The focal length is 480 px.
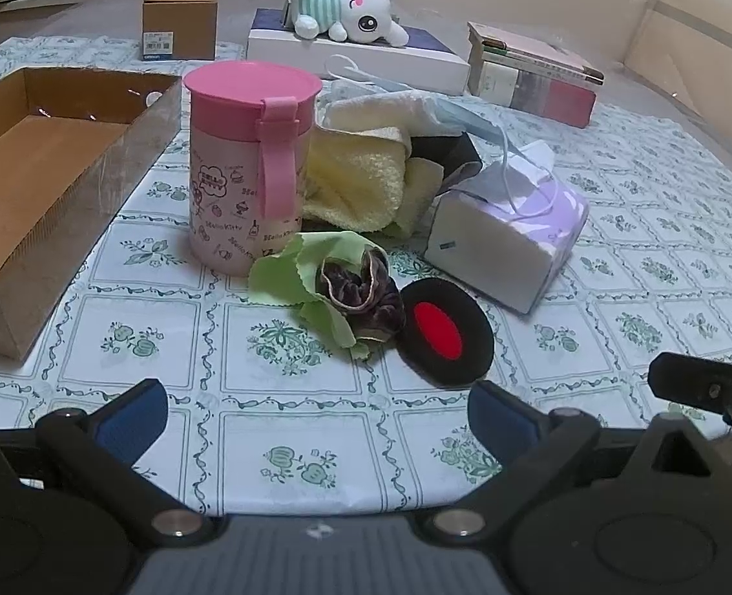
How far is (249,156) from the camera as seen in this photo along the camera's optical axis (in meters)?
0.281

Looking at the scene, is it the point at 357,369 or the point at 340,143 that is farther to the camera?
the point at 340,143

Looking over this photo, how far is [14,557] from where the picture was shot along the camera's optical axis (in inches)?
1.71

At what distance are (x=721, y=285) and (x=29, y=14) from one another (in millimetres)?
1938

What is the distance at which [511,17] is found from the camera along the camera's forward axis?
148.8 centimetres

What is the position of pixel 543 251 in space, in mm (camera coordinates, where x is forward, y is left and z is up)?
(323, -125, 30)

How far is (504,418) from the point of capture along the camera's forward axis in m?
0.115

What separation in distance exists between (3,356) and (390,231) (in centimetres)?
31.2

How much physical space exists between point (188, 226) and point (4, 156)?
255 mm

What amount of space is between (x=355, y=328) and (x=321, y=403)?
0.050 m

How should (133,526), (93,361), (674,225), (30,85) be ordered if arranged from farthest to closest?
(674,225) → (30,85) → (93,361) → (133,526)

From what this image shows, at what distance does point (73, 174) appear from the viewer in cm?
38.2

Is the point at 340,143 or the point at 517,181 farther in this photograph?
the point at 517,181

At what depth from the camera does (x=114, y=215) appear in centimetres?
35.2

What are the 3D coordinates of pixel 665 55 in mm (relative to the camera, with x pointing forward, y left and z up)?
(1434, -1196, 899)

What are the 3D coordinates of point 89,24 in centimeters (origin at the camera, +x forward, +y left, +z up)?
(77.5, 57.5, 57.4)

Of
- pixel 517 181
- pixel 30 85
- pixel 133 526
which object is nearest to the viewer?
pixel 133 526

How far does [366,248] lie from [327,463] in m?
0.135

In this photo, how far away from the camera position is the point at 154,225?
1.174 feet

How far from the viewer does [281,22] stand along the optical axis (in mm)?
724

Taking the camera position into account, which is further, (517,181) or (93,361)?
(517,181)

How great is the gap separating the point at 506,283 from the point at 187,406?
0.239 meters

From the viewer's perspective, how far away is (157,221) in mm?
362
